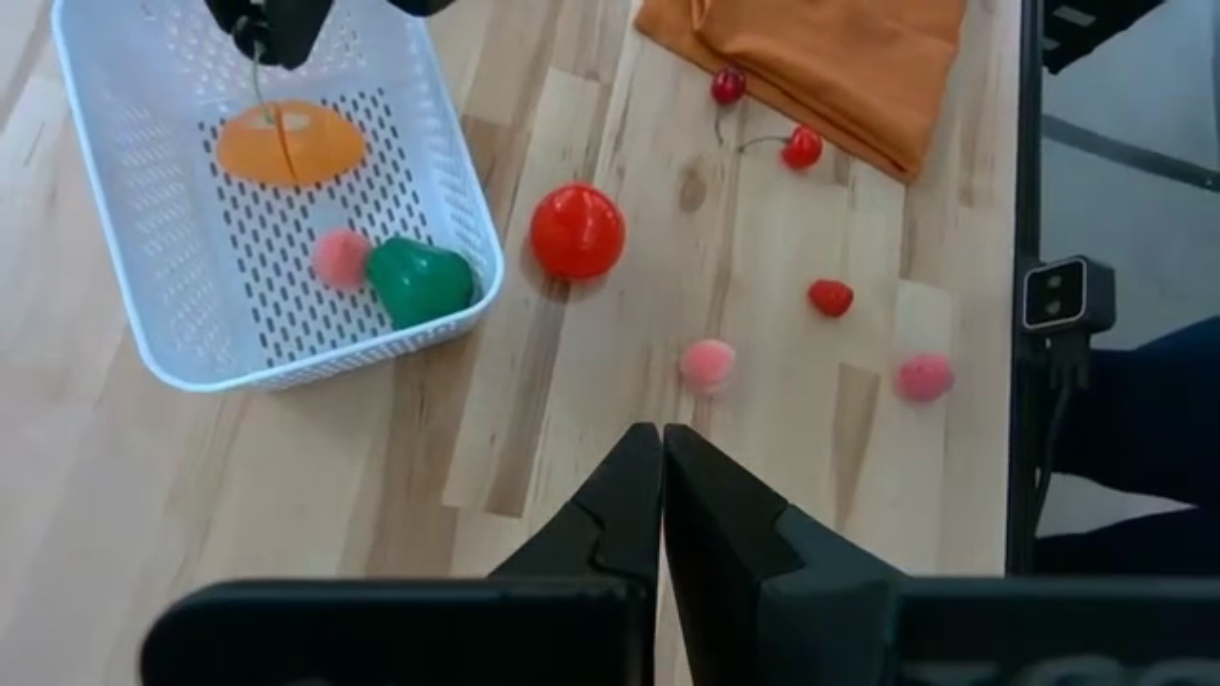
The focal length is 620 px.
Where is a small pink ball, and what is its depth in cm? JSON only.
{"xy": [710, 359], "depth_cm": 36.0}
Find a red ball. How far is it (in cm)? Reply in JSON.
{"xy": [578, 235], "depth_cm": 34.2}
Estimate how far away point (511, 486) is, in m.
0.34
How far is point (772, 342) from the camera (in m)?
0.40
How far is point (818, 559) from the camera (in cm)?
6.1
